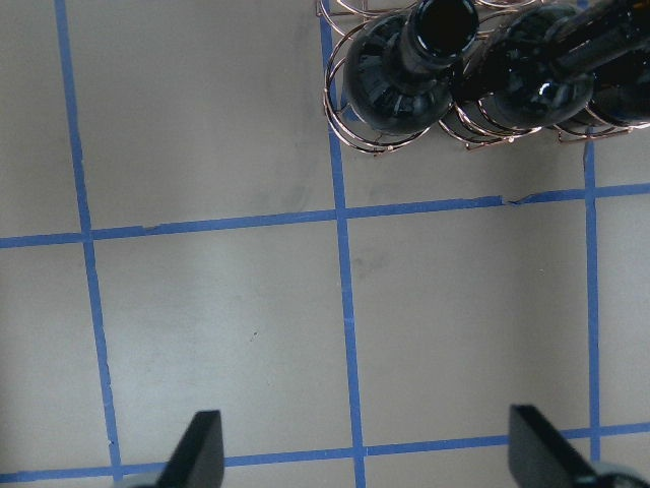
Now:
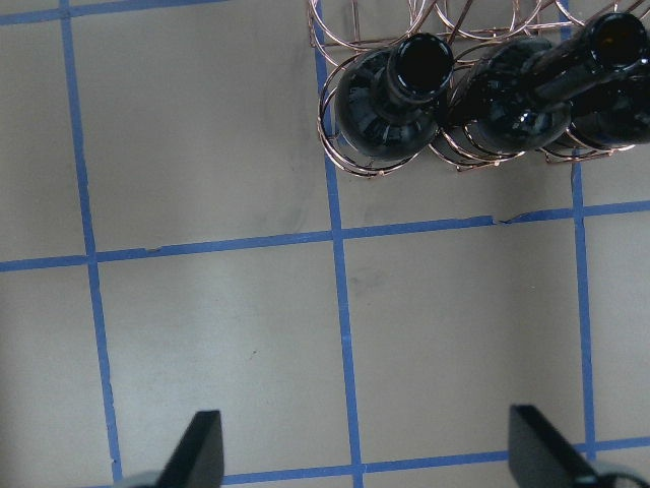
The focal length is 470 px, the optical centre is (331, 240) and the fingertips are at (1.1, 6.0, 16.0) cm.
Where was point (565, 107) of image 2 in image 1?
[588, 79]
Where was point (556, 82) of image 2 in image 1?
[581, 50]
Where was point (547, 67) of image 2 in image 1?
[572, 35]
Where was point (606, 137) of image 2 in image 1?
[626, 113]
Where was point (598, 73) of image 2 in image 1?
[633, 38]
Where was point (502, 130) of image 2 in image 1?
[519, 103]
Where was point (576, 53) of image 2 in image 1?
[607, 17]
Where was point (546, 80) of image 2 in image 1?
[571, 49]
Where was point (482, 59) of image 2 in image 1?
[500, 28]
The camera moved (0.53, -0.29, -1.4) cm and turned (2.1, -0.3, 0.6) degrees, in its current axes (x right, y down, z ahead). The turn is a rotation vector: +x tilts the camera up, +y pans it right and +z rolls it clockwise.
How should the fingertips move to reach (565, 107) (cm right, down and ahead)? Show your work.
Same point in image 1: (588, 79)
Lens distortion: small
With the camera's turn undone = (588, 79) rotated by (-2.1, 0.3, -0.6) degrees = (587, 95)
Parallax in x = 587 − 565 = 22 px
Pixels from centre = 587 − 331 = 256 px
Depth = (focal length × move right − pixels from centre × move ahead) / parallax = (470 × 0.53 − 256 × (-1.4)) / 22 = (249.1 − (-358.4)) / 22 = 607.5 / 22 = 27.6 cm
Right of the camera = (x − centre x) × depth / focal length = (565 − 331) × 27.6 / 470 = 13.7 cm
Down from the camera = (y − centre y) × depth / focal length = (107 − 240) × 27.6 / 470 = -7.8 cm
Offset = (right, down, depth) − fingertips = (13.7, -7.8, 27.6) − (1.1, 6.0, 16.0) = (12.6, -13.8, 11.6) cm
Is that point where the fingertips would close? no
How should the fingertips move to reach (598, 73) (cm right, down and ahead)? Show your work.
Same point in image 1: (633, 38)
Lens distortion: small
With the camera's turn undone = (633, 38) rotated by (-2.1, 0.3, -0.6) degrees = (630, 54)
Parallax in x = 630 − 598 = 32 px
Pixels from centre = 630 − 331 = 299 px
Depth = (focal length × move right − pixels from centre × move ahead) / parallax = (470 × 0.53 − 299 × (-1.4)) / 32 = (249.1 − (-418.6)) / 32 = 667.7 / 32 = 20.9 cm
Right of the camera = (x − centre x) × depth / focal length = (598 − 331) × 20.9 / 470 = 11.9 cm
Down from the camera = (y − centre y) × depth / focal length = (73 − 240) × 20.9 / 470 = -7.4 cm
Offset = (right, down, depth) − fingertips = (11.9, -7.4, 20.9) − (1.1, 6.0, 16.0) = (10.8, -13.4, 4.9) cm
Is that point where the fingertips would close? no
